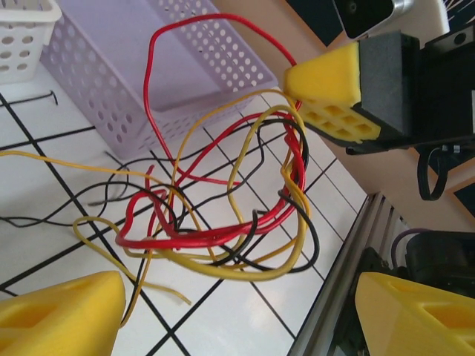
### From the wrist camera view, how far is the white basket located at (27, 20) from the fingertips? Answer in m. Just the number.
0.245

### From the wrist camera view, how far is the purple basket located at (206, 67) from the fingertips? Answer in m. Just the number.
0.440

